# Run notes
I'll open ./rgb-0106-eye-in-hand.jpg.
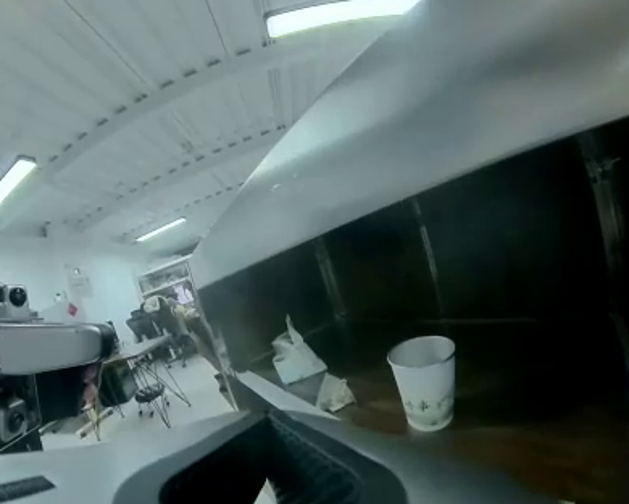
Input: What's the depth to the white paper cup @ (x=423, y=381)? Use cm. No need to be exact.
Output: 21
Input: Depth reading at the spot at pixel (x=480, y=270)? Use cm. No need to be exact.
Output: 44
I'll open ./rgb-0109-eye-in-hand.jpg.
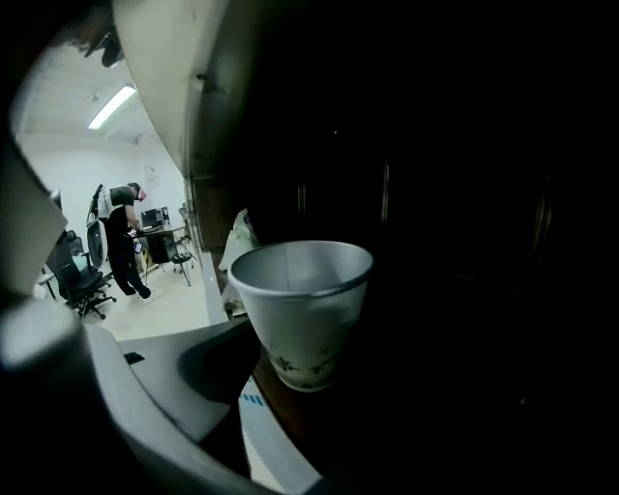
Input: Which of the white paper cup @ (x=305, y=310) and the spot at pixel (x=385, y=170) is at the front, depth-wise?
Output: white paper cup @ (x=305, y=310)
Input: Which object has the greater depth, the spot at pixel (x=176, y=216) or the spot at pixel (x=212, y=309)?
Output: spot at pixel (x=176, y=216)
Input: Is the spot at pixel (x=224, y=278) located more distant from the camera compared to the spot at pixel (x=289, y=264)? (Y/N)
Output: Y
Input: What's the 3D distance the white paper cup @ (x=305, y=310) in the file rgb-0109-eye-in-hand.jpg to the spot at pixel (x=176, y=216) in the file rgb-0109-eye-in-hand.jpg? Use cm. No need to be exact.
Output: 431
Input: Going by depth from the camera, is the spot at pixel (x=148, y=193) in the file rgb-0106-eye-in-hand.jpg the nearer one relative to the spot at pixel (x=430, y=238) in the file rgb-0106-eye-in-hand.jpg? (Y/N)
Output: N
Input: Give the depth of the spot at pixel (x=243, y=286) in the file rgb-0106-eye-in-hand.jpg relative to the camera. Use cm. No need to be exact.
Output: 63
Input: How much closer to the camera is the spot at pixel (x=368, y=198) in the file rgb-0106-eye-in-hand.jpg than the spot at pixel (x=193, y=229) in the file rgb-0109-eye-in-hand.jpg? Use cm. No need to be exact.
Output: 24
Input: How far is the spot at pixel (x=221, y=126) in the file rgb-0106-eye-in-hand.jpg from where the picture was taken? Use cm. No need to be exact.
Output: 256
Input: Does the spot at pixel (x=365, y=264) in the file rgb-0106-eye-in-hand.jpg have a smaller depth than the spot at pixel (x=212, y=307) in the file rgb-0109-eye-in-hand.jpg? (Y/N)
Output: N
